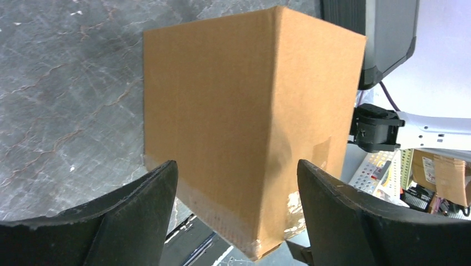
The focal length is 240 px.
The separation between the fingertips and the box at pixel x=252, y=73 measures 5.5 cm.
